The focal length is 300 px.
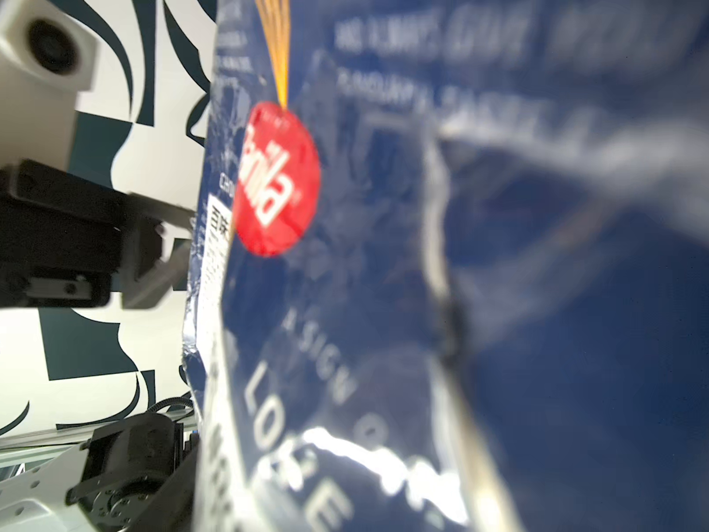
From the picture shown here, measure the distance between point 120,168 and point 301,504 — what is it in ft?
1.775

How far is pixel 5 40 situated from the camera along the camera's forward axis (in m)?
0.124

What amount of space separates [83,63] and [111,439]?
1.042 feet

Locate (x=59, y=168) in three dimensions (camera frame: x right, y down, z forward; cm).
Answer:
(-16.8, -5.2, 15.7)

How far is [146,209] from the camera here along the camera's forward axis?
0.552ft

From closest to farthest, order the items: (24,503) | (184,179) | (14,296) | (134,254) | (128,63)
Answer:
1. (14,296)
2. (134,254)
3. (24,503)
4. (128,63)
5. (184,179)

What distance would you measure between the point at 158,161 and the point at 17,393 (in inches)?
17.80

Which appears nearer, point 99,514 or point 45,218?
point 45,218

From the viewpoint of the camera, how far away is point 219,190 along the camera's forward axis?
0.090m

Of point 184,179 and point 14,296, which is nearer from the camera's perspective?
point 14,296

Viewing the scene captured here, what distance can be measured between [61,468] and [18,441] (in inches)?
16.58

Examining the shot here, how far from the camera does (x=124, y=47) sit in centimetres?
38.5

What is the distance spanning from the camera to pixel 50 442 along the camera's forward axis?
50.4 centimetres

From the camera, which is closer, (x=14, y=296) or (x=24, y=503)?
(x=14, y=296)

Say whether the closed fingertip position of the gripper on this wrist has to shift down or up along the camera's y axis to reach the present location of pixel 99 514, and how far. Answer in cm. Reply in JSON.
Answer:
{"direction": "down", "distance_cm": 15.3}

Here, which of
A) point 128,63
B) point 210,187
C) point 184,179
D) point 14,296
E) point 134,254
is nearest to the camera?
point 210,187

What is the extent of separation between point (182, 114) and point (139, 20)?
0.112m

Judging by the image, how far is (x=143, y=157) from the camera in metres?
0.439

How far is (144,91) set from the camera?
41.3 cm

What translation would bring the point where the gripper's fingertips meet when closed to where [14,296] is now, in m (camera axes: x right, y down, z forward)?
(-0.154, -0.038, 0.033)

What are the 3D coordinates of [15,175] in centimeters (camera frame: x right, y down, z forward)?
(-16.1, -4.0, 12.9)

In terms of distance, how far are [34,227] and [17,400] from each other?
23.31 inches

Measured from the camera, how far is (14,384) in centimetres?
46.2

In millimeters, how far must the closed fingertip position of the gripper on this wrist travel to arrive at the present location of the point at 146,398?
681

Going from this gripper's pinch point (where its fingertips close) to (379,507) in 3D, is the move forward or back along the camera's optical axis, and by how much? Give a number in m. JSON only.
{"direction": "back", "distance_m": 0.039}

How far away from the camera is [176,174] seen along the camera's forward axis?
1.538 ft

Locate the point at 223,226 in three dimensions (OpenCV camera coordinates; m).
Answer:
(-0.040, -0.011, 0.088)
